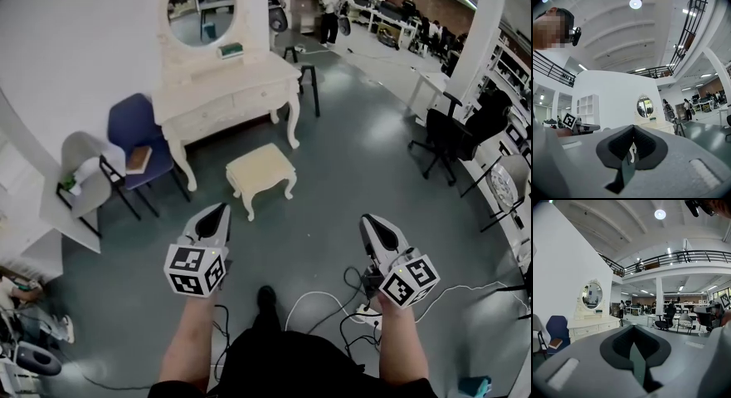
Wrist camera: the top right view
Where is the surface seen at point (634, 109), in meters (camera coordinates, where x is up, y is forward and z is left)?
(-0.299, 1.569, -0.067)

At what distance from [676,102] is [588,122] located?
16.681ft

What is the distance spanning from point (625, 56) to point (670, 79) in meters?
4.075

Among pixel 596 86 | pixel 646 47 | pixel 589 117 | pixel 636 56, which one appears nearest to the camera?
pixel 589 117

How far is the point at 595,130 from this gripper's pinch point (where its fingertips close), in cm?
25.7

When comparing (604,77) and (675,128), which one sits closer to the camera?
(675,128)

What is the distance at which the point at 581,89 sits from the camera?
2213 millimetres

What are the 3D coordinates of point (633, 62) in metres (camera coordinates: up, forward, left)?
(3.627, 5.189, -0.109)

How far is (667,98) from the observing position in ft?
12.664

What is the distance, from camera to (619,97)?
1755mm

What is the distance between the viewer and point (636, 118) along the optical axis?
1.498 metres

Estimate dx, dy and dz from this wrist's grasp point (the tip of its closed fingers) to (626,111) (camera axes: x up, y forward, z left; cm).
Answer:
(-28.9, 150.9, 14.4)

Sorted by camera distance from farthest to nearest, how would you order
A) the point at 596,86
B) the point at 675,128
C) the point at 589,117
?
the point at 596,86 → the point at 589,117 → the point at 675,128

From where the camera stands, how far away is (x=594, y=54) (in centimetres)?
358.9

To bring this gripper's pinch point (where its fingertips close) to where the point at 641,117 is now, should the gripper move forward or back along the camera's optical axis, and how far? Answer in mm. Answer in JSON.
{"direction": "forward", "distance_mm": 1370}

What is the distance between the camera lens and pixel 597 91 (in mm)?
1995

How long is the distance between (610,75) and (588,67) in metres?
3.895

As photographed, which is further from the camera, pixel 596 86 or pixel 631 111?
pixel 596 86

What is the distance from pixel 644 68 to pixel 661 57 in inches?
89.05

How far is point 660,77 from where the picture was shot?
10.019ft

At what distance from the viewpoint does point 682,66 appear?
6.190 feet

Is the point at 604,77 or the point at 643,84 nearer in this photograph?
the point at 643,84

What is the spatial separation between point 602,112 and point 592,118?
1.151 ft

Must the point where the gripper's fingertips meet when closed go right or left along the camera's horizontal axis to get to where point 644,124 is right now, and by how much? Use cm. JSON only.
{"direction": "right", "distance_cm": 31.0}

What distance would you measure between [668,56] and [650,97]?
16.408 ft

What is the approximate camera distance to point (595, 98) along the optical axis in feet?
5.901

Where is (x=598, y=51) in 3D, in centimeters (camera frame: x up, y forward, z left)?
(368.4, 349.6, 265.7)
